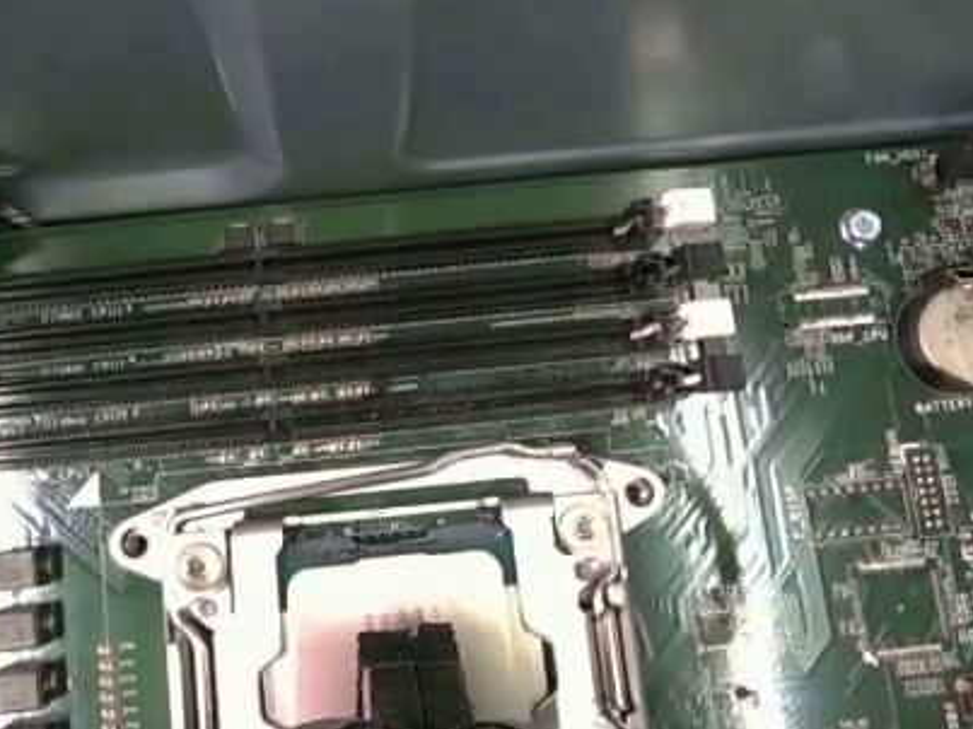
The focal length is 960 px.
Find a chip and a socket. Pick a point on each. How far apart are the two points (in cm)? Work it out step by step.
Chip: at (331, 602), depth ≈ 16.8 cm
Socket: at (220, 657), depth ≈ 16.9 cm
Offset across the image ≈ 2.2 cm
Depth offset = 16.9 - 16.8 = 0.1 cm
Distance = √(offset across the image² + depth offset²) = √(2.2² + 0.1²) = 2.2 cm
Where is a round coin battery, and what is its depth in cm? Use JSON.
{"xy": [954, 329], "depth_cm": 18.0}
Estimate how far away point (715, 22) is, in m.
0.136
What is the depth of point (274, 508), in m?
0.177
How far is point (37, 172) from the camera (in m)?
0.175
